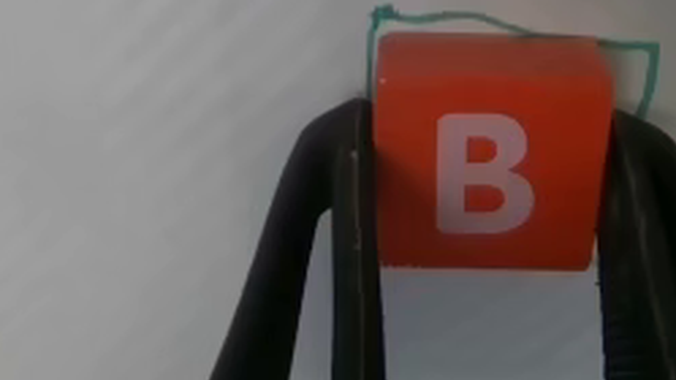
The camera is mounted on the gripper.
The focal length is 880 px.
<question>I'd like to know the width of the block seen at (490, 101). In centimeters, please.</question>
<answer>2.9 cm</answer>
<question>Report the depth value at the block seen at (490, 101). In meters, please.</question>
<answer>0.111 m</answer>
